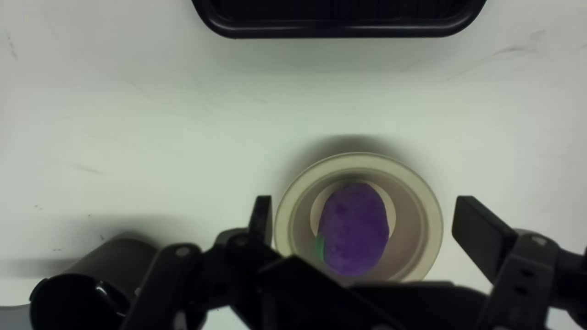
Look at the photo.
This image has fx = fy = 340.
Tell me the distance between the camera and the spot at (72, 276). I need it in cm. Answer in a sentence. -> I'd say 31.6 centimetres.
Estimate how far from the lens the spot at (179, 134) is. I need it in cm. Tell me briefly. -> Estimated at 34.1 centimetres.
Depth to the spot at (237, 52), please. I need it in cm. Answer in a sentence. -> Its depth is about 31.6 centimetres.
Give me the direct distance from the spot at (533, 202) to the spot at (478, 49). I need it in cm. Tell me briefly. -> Around 16.8 centimetres.
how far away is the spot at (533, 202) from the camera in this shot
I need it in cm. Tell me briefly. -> Roughly 34.7 centimetres.
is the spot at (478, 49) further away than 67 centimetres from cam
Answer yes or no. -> No.
